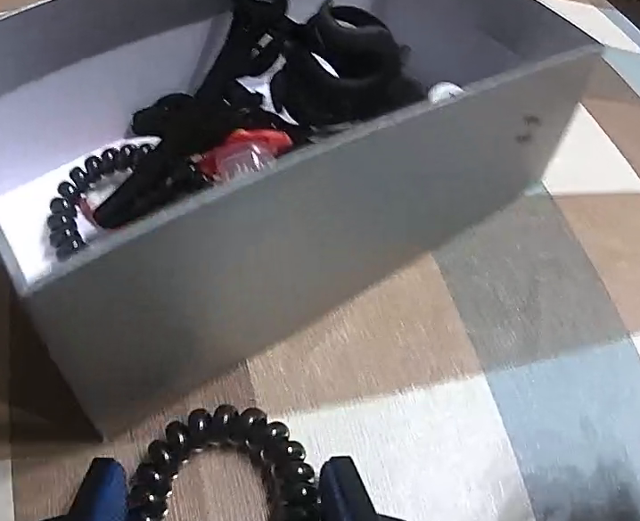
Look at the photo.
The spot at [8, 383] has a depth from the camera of 4.9 in.
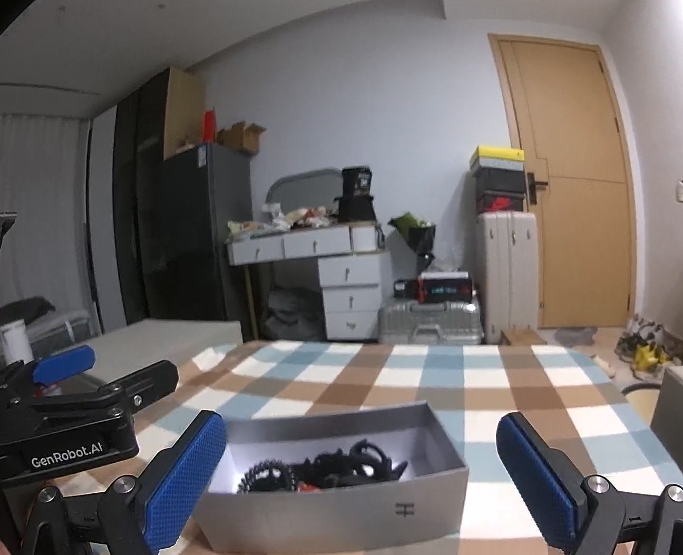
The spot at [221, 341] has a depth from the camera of 25.5 in.
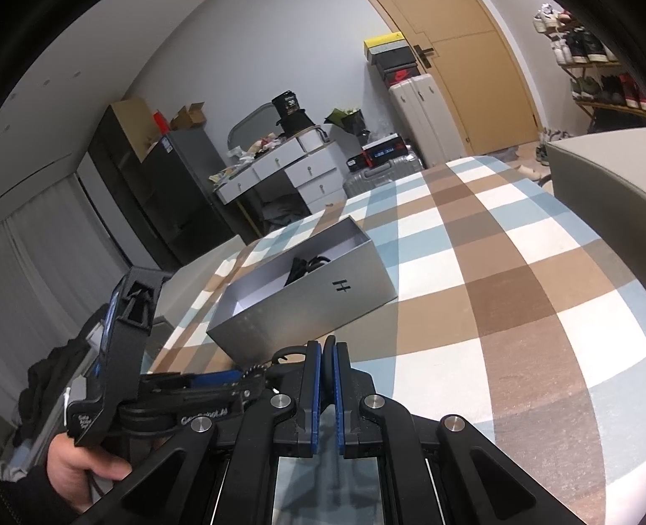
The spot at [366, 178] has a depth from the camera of 54.5 in.
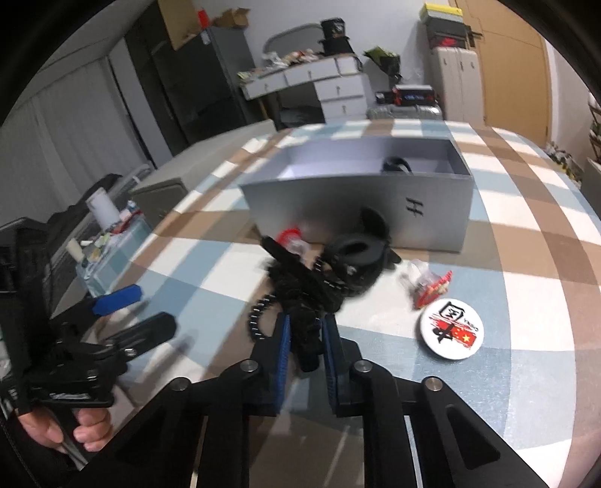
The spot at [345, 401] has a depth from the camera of 2.5 in.
